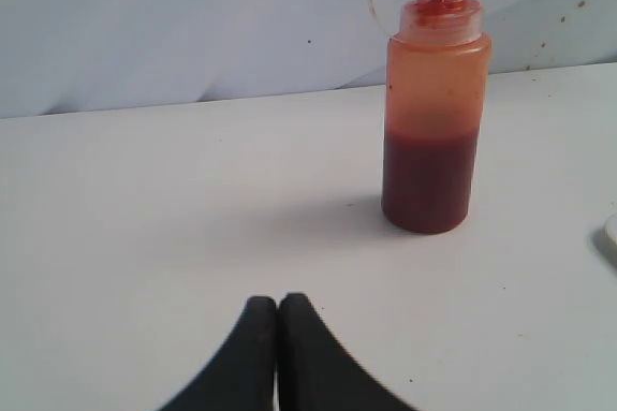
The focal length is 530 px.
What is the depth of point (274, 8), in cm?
63.8
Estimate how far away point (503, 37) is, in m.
0.687
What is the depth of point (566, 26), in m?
0.685
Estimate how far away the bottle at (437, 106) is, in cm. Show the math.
Physical size ≈ 7.1 cm
Edge pixels: (385, 99), (482, 113)
Apparent size = √((482 − 385)² + (113 − 99)²) = 98 px
Depth = focal length × physical size / apparent size = 530 × 7.1 / 98 = 38.4 cm
